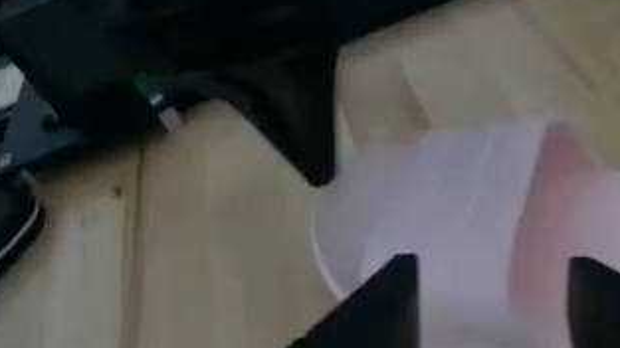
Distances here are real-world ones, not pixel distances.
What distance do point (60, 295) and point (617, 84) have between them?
33.1 centimetres

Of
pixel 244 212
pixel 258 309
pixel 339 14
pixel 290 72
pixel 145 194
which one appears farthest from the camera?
pixel 145 194

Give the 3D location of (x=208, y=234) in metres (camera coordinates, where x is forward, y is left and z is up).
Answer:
(0.375, 0.054, -0.034)

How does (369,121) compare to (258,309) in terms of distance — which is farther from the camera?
(369,121)

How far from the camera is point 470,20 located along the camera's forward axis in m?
0.42

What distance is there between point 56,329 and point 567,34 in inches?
13.23

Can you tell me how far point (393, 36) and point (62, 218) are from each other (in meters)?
0.25

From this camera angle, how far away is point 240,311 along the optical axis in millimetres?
325

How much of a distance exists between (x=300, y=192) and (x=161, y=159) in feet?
0.40

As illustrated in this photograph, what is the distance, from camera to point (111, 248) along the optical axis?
0.40m

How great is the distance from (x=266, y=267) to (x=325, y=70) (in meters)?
0.12

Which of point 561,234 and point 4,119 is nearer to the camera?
point 561,234

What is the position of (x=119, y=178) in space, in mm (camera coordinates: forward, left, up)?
(448, 120, -3)

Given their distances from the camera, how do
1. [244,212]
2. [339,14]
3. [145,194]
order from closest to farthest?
[339,14], [244,212], [145,194]

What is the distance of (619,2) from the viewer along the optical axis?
380 mm

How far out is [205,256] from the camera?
36.3 cm

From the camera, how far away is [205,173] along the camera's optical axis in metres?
0.42

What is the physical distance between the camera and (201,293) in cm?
34.5

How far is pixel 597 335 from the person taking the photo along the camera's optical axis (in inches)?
3.27

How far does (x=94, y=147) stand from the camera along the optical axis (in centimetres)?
47.2

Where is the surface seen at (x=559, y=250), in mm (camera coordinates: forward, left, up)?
(229, -94, -29)

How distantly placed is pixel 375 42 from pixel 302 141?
0.631 ft

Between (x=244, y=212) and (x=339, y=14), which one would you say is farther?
(x=244, y=212)
